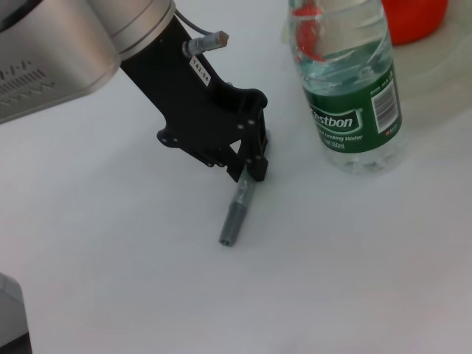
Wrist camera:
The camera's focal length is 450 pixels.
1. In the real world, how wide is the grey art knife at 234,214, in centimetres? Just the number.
1.3
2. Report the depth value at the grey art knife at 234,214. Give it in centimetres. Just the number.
32.6
